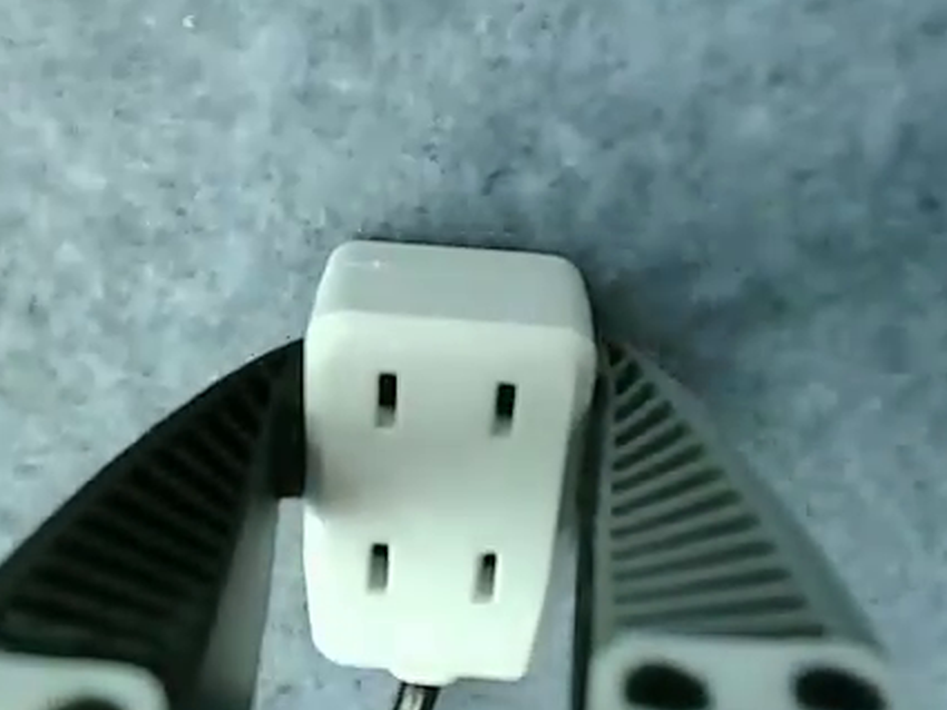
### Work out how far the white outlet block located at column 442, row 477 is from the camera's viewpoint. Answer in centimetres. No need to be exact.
11

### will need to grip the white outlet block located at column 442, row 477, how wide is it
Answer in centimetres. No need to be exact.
3

